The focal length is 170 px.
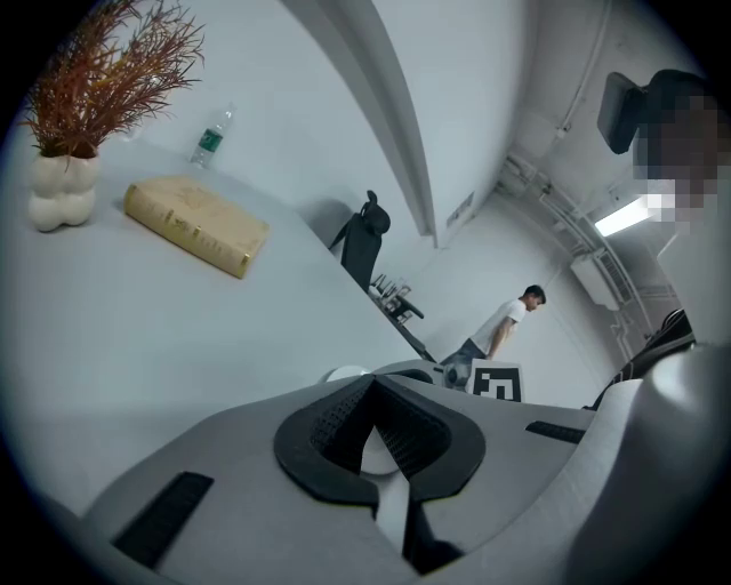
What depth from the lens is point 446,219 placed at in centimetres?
188.0

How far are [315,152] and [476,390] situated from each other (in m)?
0.91

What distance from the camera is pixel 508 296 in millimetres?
2291

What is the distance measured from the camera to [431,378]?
21.6cm

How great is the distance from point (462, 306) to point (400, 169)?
228.4cm

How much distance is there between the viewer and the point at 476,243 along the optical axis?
2.50m

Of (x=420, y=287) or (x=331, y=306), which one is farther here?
(x=420, y=287)

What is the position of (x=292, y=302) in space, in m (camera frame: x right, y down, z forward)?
(-0.131, 0.017, 0.284)

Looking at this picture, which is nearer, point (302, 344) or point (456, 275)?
point (302, 344)

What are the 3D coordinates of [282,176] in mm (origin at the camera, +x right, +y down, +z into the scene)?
(-364, -489, 605)

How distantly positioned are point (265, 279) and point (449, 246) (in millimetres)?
2929

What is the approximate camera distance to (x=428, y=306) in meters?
2.78

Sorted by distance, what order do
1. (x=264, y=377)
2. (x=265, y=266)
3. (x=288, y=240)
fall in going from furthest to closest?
(x=288, y=240) → (x=265, y=266) → (x=264, y=377)

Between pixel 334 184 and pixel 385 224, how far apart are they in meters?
0.38

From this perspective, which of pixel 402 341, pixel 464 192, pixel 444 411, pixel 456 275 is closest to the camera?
pixel 444 411

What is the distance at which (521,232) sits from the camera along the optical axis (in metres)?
2.19

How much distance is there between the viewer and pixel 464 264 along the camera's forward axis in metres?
2.58

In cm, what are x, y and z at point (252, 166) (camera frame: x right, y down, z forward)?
(-43.4, -47.2, 48.9)

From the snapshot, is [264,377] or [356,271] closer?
[264,377]

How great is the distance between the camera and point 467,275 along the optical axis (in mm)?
2553

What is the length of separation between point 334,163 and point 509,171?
8.834ft

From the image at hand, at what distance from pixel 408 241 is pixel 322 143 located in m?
1.61

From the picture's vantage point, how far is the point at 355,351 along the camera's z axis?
30.9 cm
